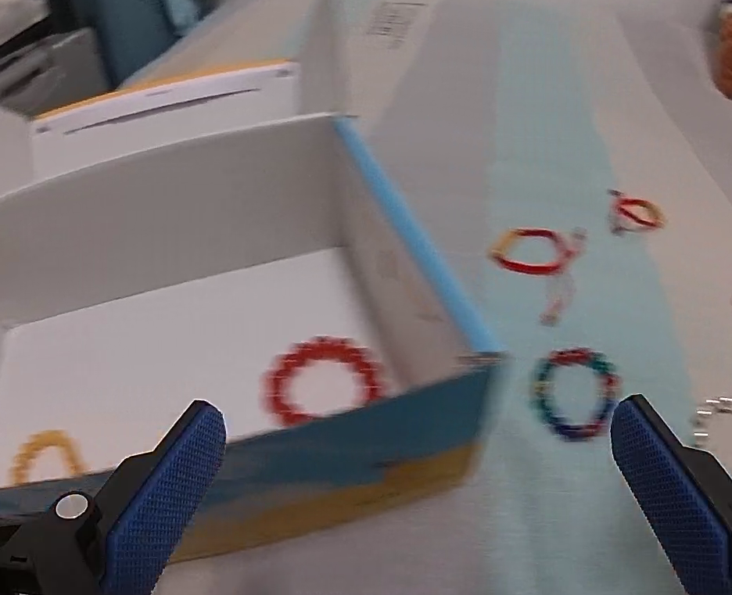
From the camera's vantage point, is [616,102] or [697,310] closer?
[697,310]

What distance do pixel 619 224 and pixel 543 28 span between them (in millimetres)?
718

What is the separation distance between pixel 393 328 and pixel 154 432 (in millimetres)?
173

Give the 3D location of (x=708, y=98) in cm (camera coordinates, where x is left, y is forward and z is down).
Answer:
(-64.0, 68.1, -37.5)

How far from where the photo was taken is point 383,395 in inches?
11.50

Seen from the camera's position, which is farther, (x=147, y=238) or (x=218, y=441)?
(x=147, y=238)

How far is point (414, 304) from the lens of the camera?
0.248 metres

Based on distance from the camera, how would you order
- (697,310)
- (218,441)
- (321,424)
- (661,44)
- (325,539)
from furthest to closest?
(661,44) → (697,310) → (325,539) → (321,424) → (218,441)

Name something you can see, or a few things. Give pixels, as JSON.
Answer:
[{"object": "yellow bead bracelet", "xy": [47, 458]}, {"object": "red bead bracelet", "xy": [324, 378]}]

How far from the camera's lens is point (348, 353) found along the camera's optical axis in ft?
1.031

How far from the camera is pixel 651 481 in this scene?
0.084 m

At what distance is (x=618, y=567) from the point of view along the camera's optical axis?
0.671 feet

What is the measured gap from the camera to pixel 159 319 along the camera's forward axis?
13.79 inches

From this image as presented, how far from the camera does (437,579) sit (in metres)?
0.216

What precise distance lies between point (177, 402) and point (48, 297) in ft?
0.534

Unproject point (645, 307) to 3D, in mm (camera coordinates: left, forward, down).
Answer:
(-217, 330, 10)

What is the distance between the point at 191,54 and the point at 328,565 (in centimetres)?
91.7

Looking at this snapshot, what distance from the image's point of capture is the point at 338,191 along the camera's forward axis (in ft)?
1.197
